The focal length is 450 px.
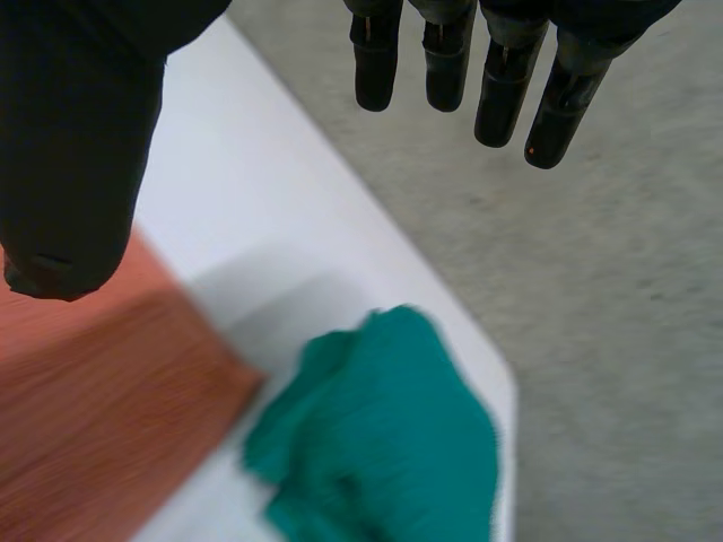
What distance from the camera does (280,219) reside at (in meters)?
0.414

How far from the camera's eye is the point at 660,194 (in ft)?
1.664

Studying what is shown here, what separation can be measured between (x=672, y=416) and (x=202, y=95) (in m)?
0.697

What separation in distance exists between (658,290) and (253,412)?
514 mm

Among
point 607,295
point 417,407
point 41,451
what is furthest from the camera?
point 607,295

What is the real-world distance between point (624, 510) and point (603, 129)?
558 millimetres

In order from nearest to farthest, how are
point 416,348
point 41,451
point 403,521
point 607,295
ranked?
point 41,451 → point 403,521 → point 416,348 → point 607,295

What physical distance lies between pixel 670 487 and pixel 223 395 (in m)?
0.675

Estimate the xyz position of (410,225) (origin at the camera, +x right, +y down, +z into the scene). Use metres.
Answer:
(0.074, -0.059, 0.624)

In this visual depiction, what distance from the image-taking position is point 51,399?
0.190 metres

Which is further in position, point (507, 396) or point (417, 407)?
point (507, 396)

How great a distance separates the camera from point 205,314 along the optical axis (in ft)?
0.940

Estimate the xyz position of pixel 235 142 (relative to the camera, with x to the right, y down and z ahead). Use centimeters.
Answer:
(-11.9, -12.1, 43.3)

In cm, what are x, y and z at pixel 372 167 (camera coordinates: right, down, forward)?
(2.0, -13.8, 61.5)

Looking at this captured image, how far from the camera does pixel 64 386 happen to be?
19.6cm

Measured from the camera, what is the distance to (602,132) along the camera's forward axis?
0.506 metres

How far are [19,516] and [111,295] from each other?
11.0 cm

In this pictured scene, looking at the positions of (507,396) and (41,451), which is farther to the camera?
(507,396)

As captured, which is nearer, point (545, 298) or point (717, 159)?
point (717, 159)

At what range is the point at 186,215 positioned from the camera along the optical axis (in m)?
0.326

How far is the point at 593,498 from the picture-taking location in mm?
670

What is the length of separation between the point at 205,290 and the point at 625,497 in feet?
2.267

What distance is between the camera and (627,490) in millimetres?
646
